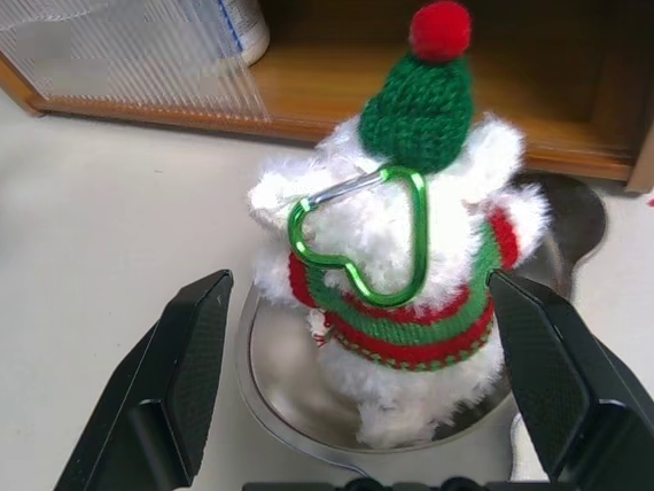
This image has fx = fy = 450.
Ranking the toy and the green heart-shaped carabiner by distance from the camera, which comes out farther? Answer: the toy
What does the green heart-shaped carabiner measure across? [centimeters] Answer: approx. 3.9 cm
